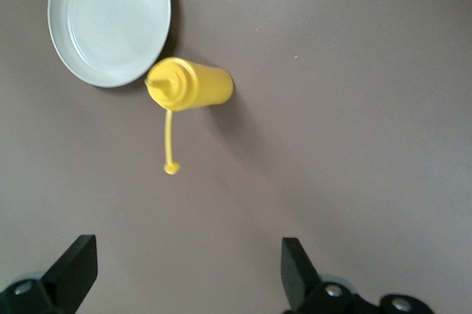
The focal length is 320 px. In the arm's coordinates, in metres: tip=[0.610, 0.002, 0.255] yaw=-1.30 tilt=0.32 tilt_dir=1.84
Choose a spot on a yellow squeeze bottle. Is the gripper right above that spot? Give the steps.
Yellow squeeze bottle: at (180, 85)
Where the gripper would land: (265, 153)
Offset right in the image ≈ -0.051 m
Offset up in the image ≈ 0.085 m
Image right, in the arm's axes = (cos(yaw), sin(yaw)) = (cos(-1.30), sin(-1.30)) = (0.267, -0.964)
Image up, in the arm's axes = (-sin(yaw), cos(yaw)) = (0.964, 0.267)
Move = offset right × image right + offset up × image up = -0.051 × (0.267, -0.964) + 0.085 × (0.964, 0.267) = (0.068, 0.072) m
Target = tip + move = (0.610, 0.002) + (0.068, 0.072) = (0.678, 0.074) m
Length of the move = √(0.068² + 0.072²) = 0.099 m
Lined up (within 0.02 m)? 0.099 ≥ 0.02, so no
